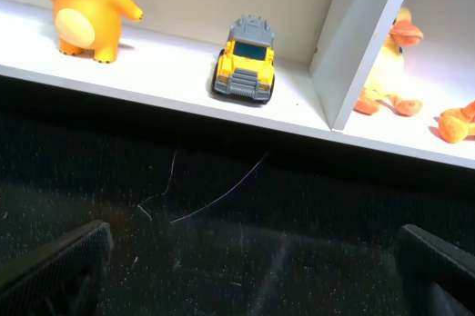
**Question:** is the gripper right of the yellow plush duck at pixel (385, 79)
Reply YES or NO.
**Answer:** NO

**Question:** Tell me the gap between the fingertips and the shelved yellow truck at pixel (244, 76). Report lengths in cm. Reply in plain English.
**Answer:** The distance separating the shelved yellow truck at pixel (244, 76) from the fingertips is 21.3 centimetres.

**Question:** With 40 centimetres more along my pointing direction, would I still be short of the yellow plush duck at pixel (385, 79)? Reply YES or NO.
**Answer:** NO

